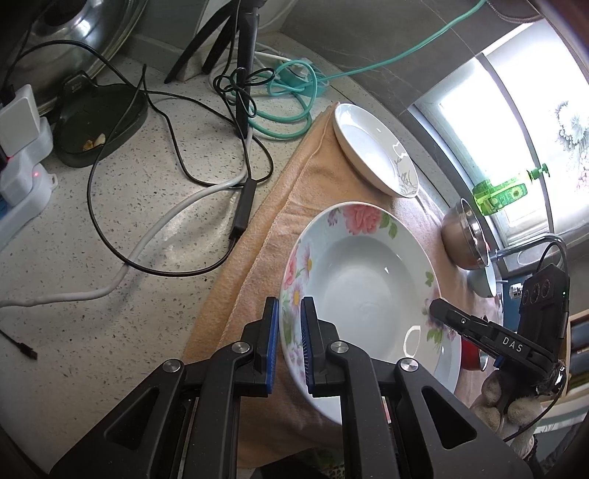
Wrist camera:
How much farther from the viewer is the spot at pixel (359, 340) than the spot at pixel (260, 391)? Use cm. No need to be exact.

11 centimeters

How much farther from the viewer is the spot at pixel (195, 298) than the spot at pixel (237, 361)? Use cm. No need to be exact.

11 centimeters

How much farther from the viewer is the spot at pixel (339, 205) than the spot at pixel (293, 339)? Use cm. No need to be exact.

4 centimeters

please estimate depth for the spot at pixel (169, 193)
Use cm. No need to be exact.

20 centimeters

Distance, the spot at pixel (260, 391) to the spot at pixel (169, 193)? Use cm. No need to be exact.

20 centimeters

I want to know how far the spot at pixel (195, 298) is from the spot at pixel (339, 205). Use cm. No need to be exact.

14 centimeters

